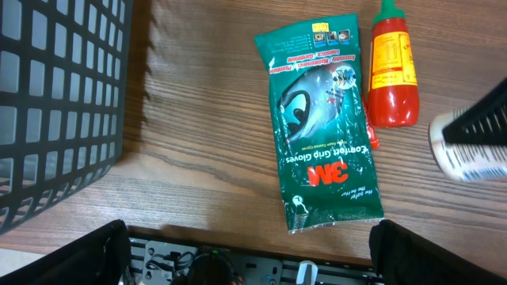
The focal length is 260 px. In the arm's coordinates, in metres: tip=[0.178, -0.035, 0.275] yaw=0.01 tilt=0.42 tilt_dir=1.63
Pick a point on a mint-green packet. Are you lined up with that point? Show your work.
Mint-green packet: pixel (309, 51)
Going straight down, the gripper lands at: (257, 157)
Offset right in the image: about 0.067 m
Offset up in the image: about 0.146 m
Image right, in the arm's axes = (cos(yaw), sin(yaw)) = (cos(0.01), sin(0.01)) = (1.000, 0.010)
Image up, in the arm's axes = (-sin(yaw), cos(yaw)) = (-0.010, 1.000)
Move = offset right * image right + offset up * image up = 0.067 * (1.000, 0.010) + 0.146 * (-0.010, 1.000) = (0.066, 0.147) m
Target = tip + move = (0.178, -0.035) + (0.066, 0.147) = (0.244, 0.112) m
Distance to move = sqrt(0.066^2 + 0.147^2) = 0.161 m
Lined up (within 0.02 m)? 0.161 >= 0.02, so no
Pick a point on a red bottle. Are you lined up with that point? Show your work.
Red bottle: pixel (393, 93)
Going straight down, the gripper lands at: (257, 157)
Offset right in the image: about 0.171 m
Offset up in the image: about 0.089 m
Image right, in the arm's axes = (cos(yaw), sin(yaw)) = (cos(0.01), sin(0.01)) = (1.000, 0.010)
Image up, in the arm's axes = (-sin(yaw), cos(yaw)) = (-0.010, 1.000)
Move = offset right * image right + offset up * image up = 0.171 * (1.000, 0.010) + 0.089 * (-0.010, 1.000) = (0.170, 0.091) m
Target = tip + move = (0.178, -0.035) + (0.170, 0.091) = (0.348, 0.056) m
Distance to move = sqrt(0.170^2 + 0.091^2) = 0.193 m
Lined up (within 0.02 m)? 0.193 >= 0.02, so no
